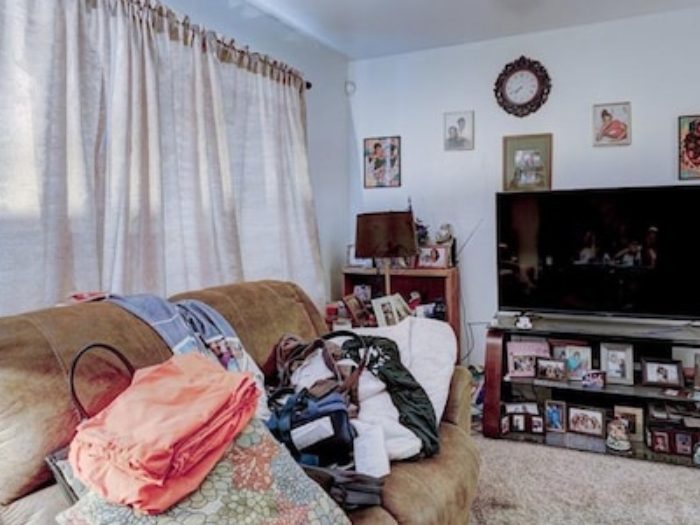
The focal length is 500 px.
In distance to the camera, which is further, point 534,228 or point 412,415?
point 534,228

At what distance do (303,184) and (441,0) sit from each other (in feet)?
4.17

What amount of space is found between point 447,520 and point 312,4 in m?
2.52

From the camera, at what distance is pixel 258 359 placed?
5.96ft

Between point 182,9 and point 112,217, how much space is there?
103 cm

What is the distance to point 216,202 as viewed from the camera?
2332 millimetres

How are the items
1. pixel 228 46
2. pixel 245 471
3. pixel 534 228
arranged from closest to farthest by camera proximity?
pixel 245 471 → pixel 228 46 → pixel 534 228

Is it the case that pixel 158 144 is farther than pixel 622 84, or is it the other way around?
pixel 622 84

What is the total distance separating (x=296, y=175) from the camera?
2.86 metres

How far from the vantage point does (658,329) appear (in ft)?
8.29

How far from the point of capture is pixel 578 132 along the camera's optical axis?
2920mm

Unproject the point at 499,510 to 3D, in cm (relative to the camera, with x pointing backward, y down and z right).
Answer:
(-205, 100, 62)

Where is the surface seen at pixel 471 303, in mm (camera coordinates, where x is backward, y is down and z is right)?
(-3324, 272, 833)

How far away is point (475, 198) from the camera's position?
3240mm

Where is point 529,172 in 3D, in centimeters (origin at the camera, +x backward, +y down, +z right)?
(-306, -58, 116)

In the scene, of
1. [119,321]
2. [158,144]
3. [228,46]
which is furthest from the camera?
[228,46]

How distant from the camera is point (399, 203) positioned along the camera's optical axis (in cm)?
348

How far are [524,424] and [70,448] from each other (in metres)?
2.28

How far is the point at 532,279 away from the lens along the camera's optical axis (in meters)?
2.85

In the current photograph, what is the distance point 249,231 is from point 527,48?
2092mm

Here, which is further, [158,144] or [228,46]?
[228,46]

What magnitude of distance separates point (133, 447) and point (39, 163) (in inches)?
43.3

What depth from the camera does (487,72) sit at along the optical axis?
10.3ft
